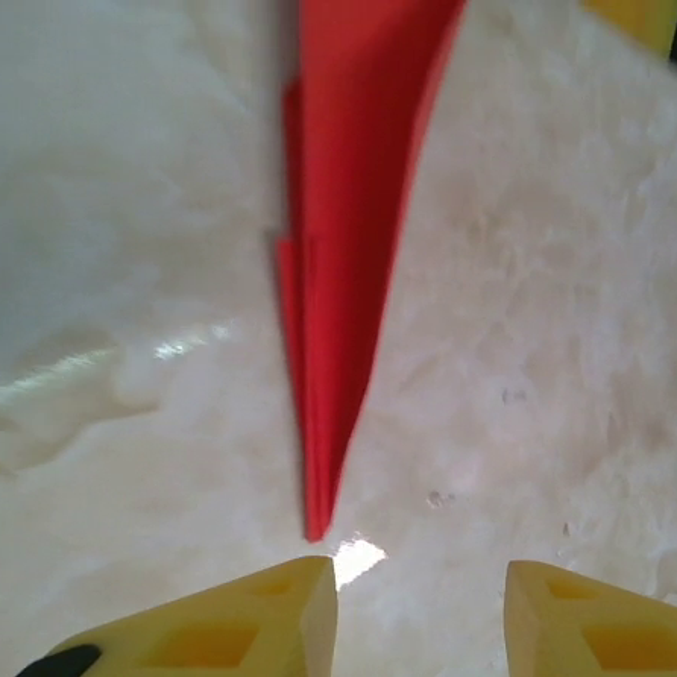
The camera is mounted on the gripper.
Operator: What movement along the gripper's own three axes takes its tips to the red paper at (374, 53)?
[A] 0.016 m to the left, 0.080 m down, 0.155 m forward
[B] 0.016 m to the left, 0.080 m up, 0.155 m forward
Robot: B
